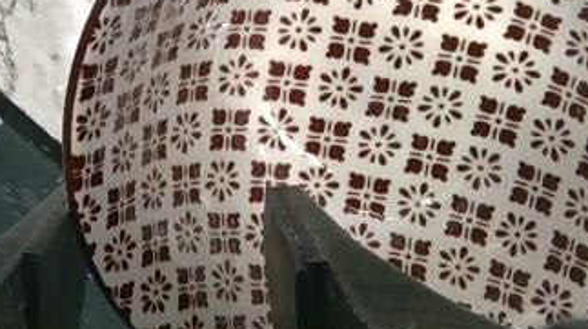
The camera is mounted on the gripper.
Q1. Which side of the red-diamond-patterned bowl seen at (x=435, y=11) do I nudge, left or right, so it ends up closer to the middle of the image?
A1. Right

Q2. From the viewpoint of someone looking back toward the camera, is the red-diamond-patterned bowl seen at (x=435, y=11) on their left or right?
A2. Left

